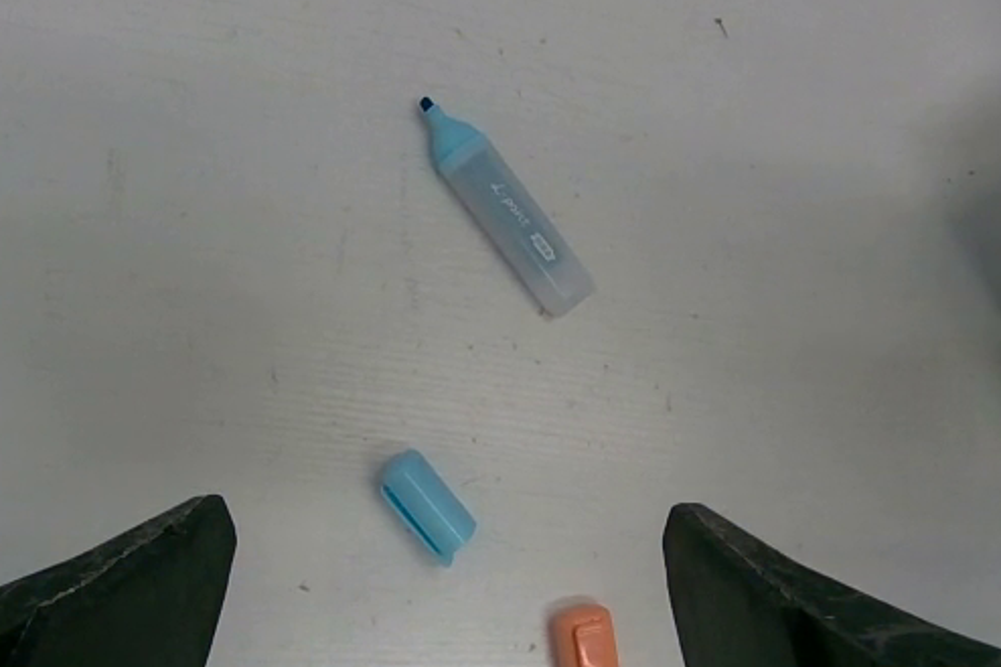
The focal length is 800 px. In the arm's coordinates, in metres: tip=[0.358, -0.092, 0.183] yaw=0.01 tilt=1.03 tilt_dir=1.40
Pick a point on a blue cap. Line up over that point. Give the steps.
Blue cap: at (414, 487)
Where the gripper would land: (340, 522)
Offset right in the image ≈ 0.025 m
Offset up in the image ≈ 0.013 m
Image right, in the arm's axes = (cos(yaw), sin(yaw)) = (cos(0.01), sin(0.01)) = (1.000, 0.010)
Image up, in the arm's axes = (-sin(yaw), cos(yaw)) = (-0.010, 1.000)
Move = offset right × image right + offset up × image up = 0.025 × (1.000, 0.010) + 0.013 × (-0.010, 1.000) = (0.025, 0.013) m
Goal = tip + move = (0.358, -0.092) + (0.025, 0.013) = (0.383, -0.079) m
Length of the move = √(0.025² + 0.013²) = 0.028 m
Lined up before the move (within 0.02 m)? 0.028 ≥ 0.02, so no
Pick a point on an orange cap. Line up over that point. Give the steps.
Orange cap: at (580, 629)
Where the gripper would land: (340, 522)
Offset right in the image ≈ 0.095 m
Offset up in the image ≈ -0.042 m
Image right, in the arm's axes = (cos(yaw), sin(yaw)) = (cos(0.01), sin(0.01)) = (1.000, 0.010)
Image up, in the arm's axes = (-sin(yaw), cos(yaw)) = (-0.010, 1.000)
Move = offset right × image right + offset up × image up = 0.095 × (1.000, 0.010) + (-0.042) × (-0.010, 1.000) = (0.095, -0.041) m
Goal = tip + move = (0.358, -0.092) + (0.095, -0.041) = (0.453, -0.133) m
Length of the move = √(0.095² + (-0.041)²) = 0.103 m
Lined up before the move (within 0.02 m)? 0.103 ≥ 0.02, so no
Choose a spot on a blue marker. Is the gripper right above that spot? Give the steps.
Blue marker: at (469, 159)
Where the gripper would land: (340, 522)
Offset right in the image ≈ 0.045 m
Offset up in the image ≈ 0.145 m
Image right, in the arm's axes = (cos(yaw), sin(yaw)) = (cos(0.01), sin(0.01)) = (1.000, 0.010)
Image up, in the arm's axes = (-sin(yaw), cos(yaw)) = (-0.010, 1.000)
Move = offset right × image right + offset up × image up = 0.045 × (1.000, 0.010) + 0.145 × (-0.010, 1.000) = (0.044, 0.145) m
Goal = tip + move = (0.358, -0.092) + (0.044, 0.145) = (0.402, 0.053) m
Length of the move = √(0.044² + 0.145²) = 0.152 m
Lined up (within 0.02 m)? 0.152 ≥ 0.02, so no
